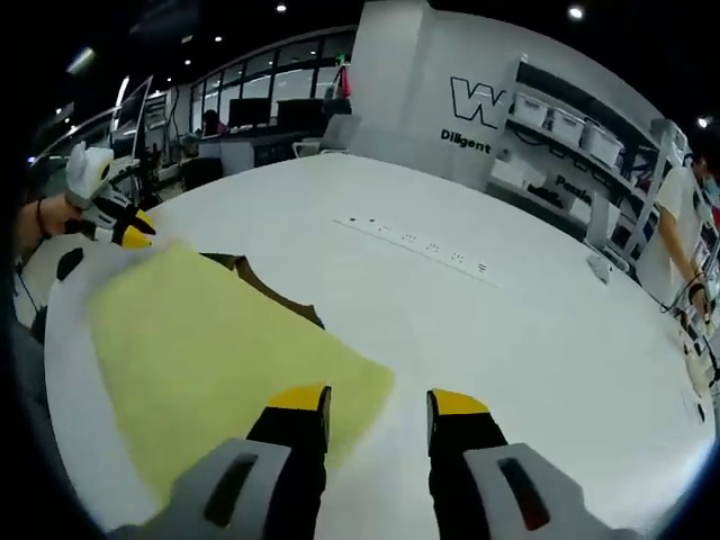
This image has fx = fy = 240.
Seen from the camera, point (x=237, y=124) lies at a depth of 192.2 centimeters.
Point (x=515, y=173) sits 148.4 centimeters from the camera.
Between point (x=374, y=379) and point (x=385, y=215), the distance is 32.7 centimeters.
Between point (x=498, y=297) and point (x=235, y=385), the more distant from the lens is point (x=498, y=297).
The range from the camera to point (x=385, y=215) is 43.4 centimeters.
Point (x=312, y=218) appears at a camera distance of 38.2 centimeters.
